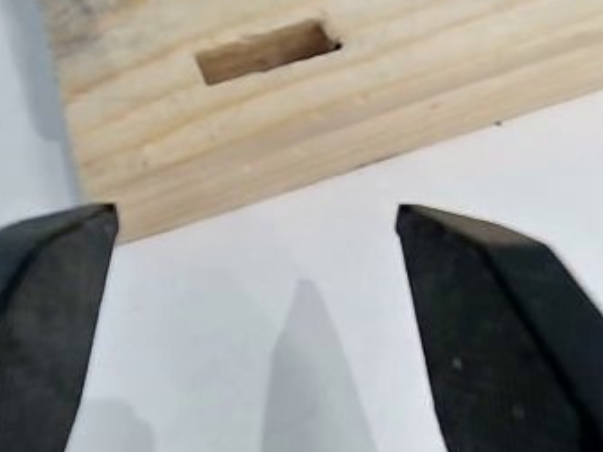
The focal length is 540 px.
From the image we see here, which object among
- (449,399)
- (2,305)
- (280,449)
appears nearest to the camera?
(2,305)

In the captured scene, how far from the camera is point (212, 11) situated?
0.141 meters

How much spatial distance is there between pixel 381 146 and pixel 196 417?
0.079 meters

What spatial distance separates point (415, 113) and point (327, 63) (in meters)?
0.025

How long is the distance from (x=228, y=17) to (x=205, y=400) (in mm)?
95

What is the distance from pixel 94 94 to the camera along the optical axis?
127 mm

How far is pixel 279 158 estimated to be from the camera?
0.430 ft

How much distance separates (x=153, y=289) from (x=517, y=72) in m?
0.104

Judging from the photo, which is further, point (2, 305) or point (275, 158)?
point (275, 158)

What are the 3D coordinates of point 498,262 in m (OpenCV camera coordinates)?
(0.024, 0.004, 0.072)

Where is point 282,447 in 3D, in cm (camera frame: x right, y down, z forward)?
(-0.4, 4.5, 11.2)

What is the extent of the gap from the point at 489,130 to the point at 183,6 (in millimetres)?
88

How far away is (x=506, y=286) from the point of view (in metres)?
0.068

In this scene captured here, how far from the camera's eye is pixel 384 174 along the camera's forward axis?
14.2 centimetres

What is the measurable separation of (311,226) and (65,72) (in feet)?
0.239

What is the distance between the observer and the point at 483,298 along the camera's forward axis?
2.82 inches

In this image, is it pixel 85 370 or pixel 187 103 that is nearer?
pixel 85 370

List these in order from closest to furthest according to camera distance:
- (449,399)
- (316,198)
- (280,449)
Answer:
1. (449,399)
2. (280,449)
3. (316,198)

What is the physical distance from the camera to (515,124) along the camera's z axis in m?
0.152

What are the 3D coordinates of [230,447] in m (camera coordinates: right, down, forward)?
(-0.015, 0.045, 0.112)

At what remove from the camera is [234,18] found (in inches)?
5.50

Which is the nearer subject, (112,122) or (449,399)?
(449,399)

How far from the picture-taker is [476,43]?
0.137 m
